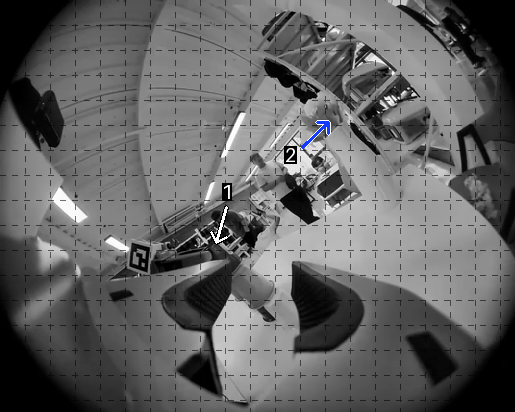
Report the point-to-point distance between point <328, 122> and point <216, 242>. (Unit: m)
0.36 metres
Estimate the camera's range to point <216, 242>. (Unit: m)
0.25 metres
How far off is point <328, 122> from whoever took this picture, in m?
0.22 metres
